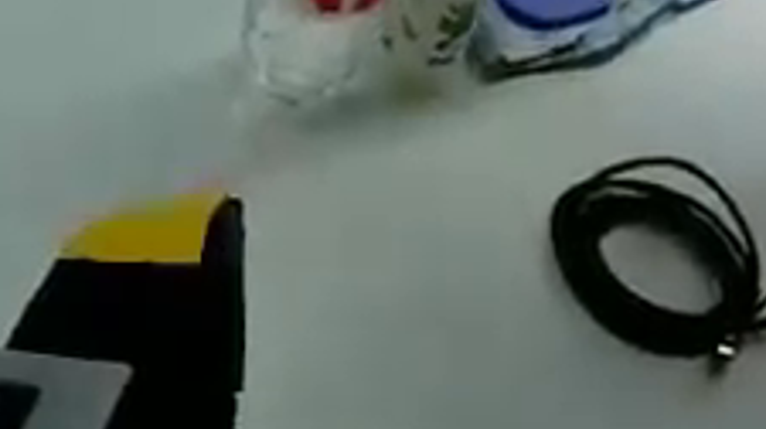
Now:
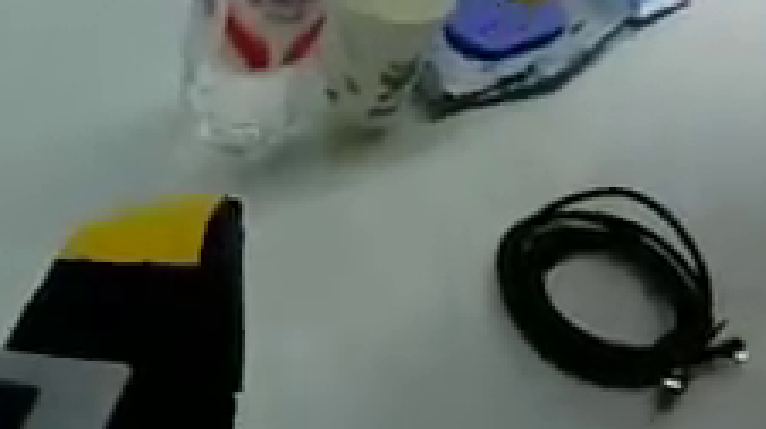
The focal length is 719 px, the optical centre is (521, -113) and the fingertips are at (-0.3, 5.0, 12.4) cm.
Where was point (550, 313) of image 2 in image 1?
[605, 276]
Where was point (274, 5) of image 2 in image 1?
out of view
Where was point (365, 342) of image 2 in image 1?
[417, 297]
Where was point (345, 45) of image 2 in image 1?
out of view
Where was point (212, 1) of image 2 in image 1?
out of view
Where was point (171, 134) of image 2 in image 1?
[227, 86]
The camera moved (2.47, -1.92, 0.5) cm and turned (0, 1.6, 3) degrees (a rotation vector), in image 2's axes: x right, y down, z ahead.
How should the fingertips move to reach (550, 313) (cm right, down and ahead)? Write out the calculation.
Same point in image 1: (605, 276)
Lens distortion: too large to triangulate
Depth ≈ 27.4 cm
Right of the camera ≈ 1.3 cm
Down from the camera ≈ 18.6 cm
Offset = (right, down, depth) − fingertips = (1.3, 18.6, 27.4) − (-0.3, 5.0, 12.4) = (1.6, 13.6, 15.0) cm
Is that point where the fingertips would close? no
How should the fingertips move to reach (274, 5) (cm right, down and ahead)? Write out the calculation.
Same point in image 1: out of view, so can't triangulate
Depth ≈ 26.9 cm
Right of the camera ≈ -9.7 cm
Down from the camera ≈ 4.6 cm
Offset = (right, down, depth) − fingertips = (-9.7, 4.6, 26.9) − (-0.3, 5.0, 12.4) = (-9.4, -0.4, 14.5) cm
Is that point where the fingertips would close? no
